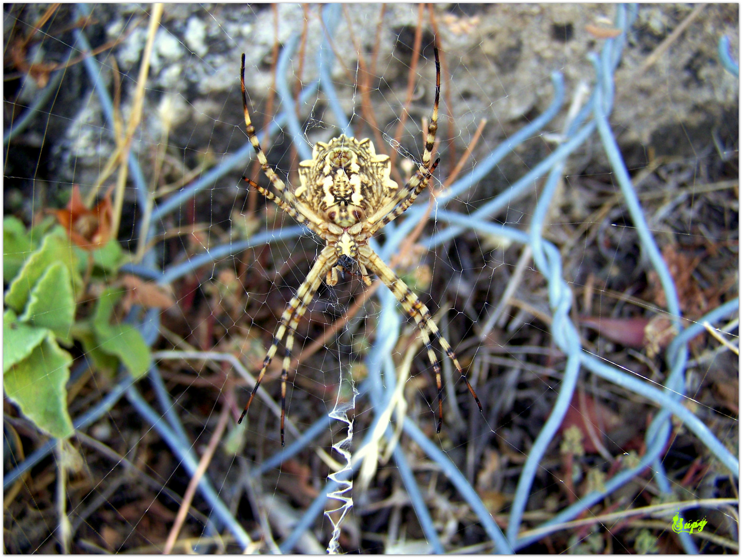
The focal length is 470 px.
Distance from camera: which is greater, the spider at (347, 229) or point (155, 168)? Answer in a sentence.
From the camera's viewpoint, the farther of the spider at (347, 229) and point (155, 168) is point (155, 168).
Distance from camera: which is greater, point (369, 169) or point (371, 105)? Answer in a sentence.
From the camera's viewpoint, the farther of point (369, 169) and point (371, 105) is point (371, 105).
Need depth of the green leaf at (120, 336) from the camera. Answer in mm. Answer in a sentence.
The distance from the camera to the green leaf at (120, 336) is 90 millimetres.
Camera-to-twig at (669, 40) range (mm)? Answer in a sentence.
The depth of the twig at (669, 40) is 109 millimetres.
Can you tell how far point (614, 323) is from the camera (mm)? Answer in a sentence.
Along the camera's viewing axis, point (614, 323) is 107 millimetres out.
